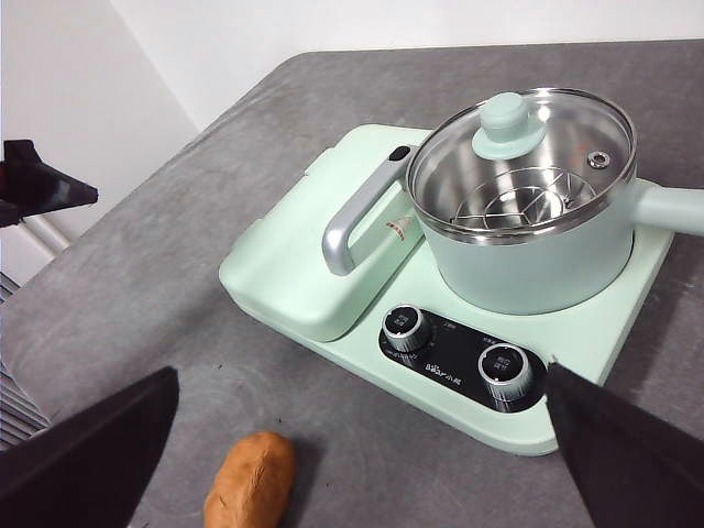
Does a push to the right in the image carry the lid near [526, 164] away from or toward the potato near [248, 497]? away from
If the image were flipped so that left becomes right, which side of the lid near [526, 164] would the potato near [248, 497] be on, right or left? right
